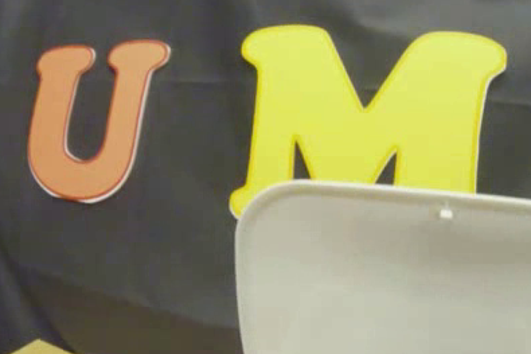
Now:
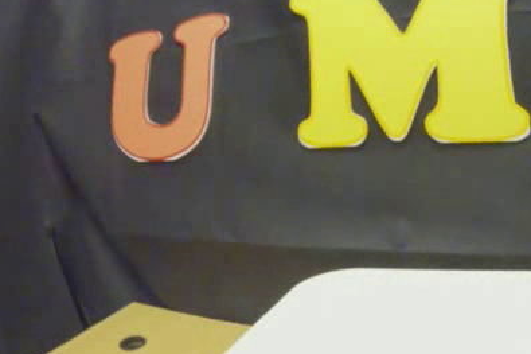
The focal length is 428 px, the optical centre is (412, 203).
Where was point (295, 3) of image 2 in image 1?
[248, 48]
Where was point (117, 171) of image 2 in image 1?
[28, 198]
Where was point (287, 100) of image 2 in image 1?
[221, 161]
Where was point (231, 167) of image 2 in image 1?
[150, 224]
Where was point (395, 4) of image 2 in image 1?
[362, 71]
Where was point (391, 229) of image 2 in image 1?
hidden
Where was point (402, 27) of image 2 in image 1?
[365, 100]
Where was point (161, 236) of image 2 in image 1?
[70, 282]
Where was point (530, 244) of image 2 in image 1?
hidden
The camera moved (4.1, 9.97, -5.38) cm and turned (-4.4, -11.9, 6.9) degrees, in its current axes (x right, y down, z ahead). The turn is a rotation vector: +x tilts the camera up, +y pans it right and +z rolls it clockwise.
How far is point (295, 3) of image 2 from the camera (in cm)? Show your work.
Match in image 1: (248, 48)
Lens distortion: too large to triangulate
Estimated depth ≈ 59.9 cm
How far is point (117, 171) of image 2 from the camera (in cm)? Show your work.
Match in image 1: (28, 198)
Lens distortion: too large to triangulate
Estimated depth ≈ 72.8 cm
